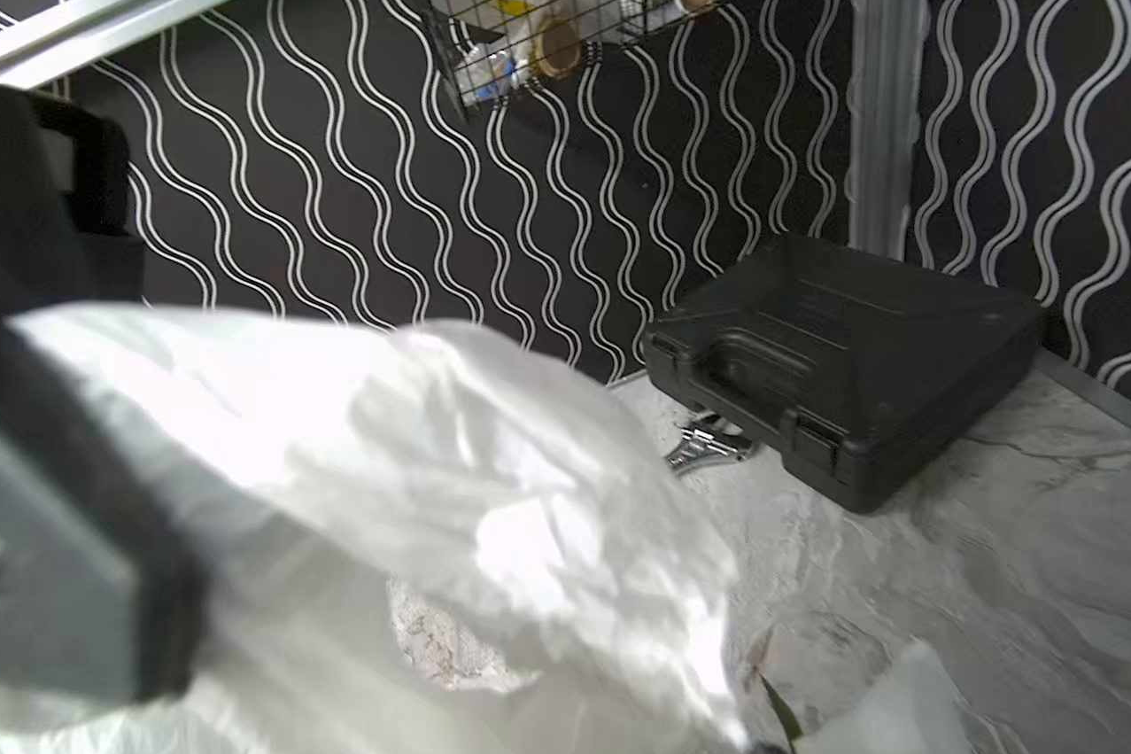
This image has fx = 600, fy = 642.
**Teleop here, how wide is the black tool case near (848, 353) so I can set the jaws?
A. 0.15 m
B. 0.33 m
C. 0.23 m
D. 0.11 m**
C. 0.23 m

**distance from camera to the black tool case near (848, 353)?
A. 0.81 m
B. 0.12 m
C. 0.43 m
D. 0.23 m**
C. 0.43 m

